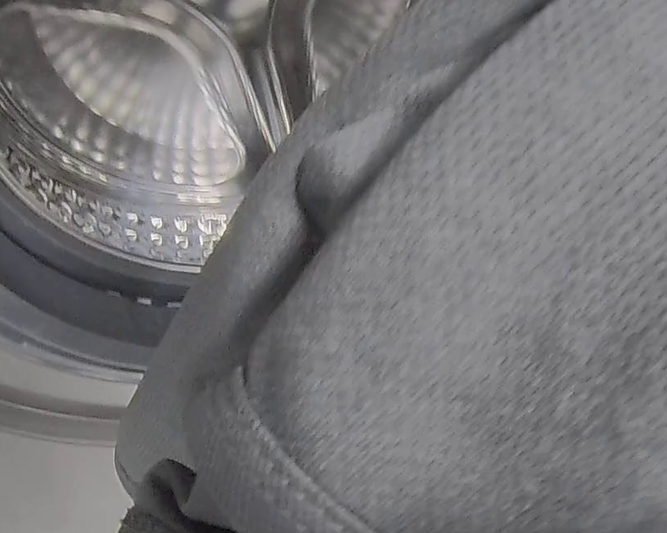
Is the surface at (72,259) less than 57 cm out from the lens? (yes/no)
yes
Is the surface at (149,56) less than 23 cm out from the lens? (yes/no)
no
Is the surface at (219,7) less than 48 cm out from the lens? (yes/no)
yes
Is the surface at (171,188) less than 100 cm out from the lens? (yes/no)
yes
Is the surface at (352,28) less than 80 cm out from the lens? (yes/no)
yes
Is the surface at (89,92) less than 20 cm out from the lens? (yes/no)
no
